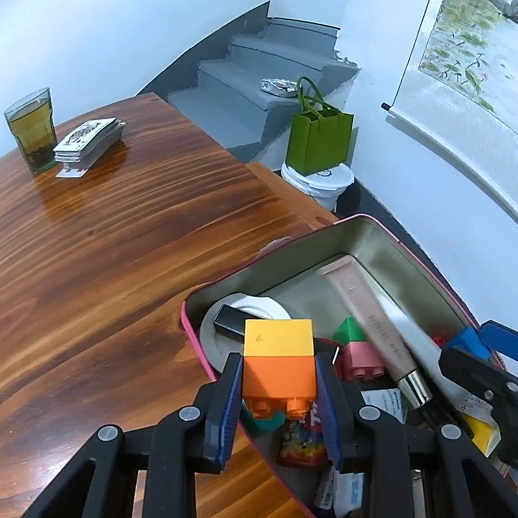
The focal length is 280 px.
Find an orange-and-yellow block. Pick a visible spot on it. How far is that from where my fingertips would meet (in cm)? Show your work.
Where the fingertips would meet: pixel (274, 362), depth ~ 13.1 cm
Orange-and-yellow block: pixel (279, 362), depth ~ 11.9 cm
Ahead = object depth - fingertip depth = 11.9 - 13.1 = -1.2 cm
Right of the fingertips ~ 0.2 cm
Down from the fingertips ~ -0.3 cm
Distance = sqrt(ahead**2 + right**2 + down**2) = sqrt((-1.2)**2 + 0.2**2 + (-0.3)**2) = 1.3 cm
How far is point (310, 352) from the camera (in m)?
0.121
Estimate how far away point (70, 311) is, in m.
0.200
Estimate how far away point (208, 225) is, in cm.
27.2
